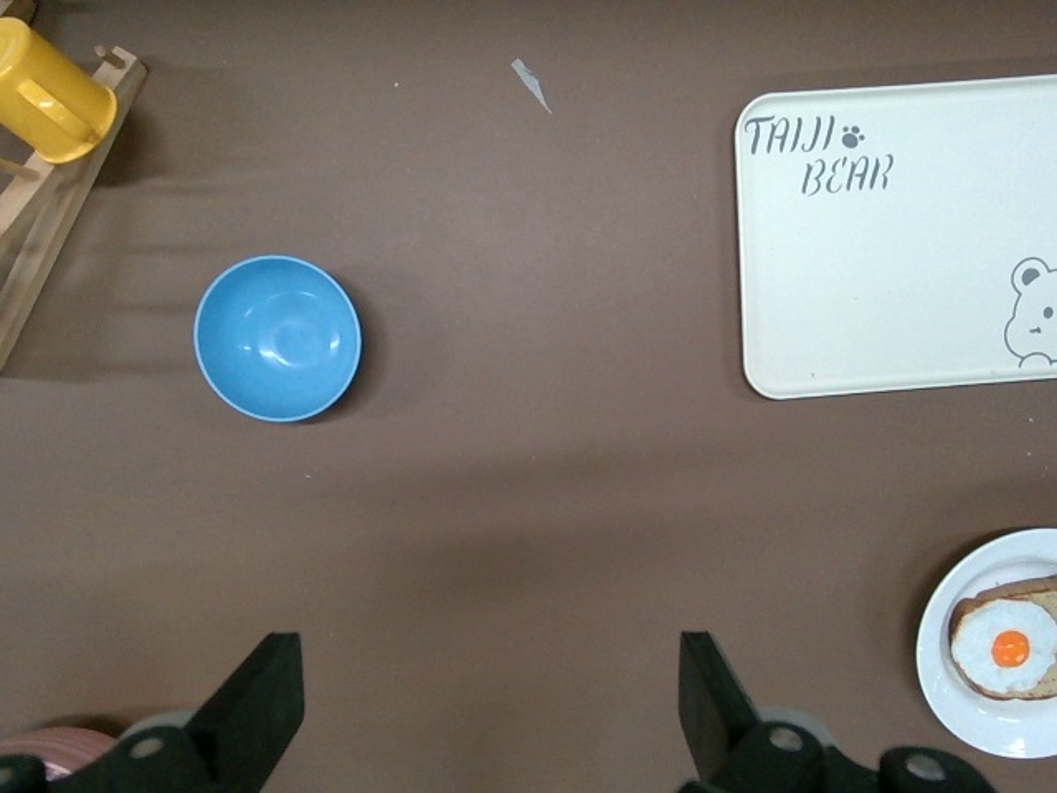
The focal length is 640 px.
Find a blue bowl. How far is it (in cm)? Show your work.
Location: (276, 326)
Edges: (195, 338), (360, 338)
Span in pixels = 360 - 195 = 165 px
Actual span ~ 13.1 cm
Distance = focal length * actual span / span in pixels = 640 * 13.1 / 165 = 50.8 cm
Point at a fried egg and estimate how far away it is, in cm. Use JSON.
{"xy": [1003, 648], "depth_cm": 59.0}
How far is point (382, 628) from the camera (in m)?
0.596
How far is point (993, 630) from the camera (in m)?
0.586
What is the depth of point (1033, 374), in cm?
58.2
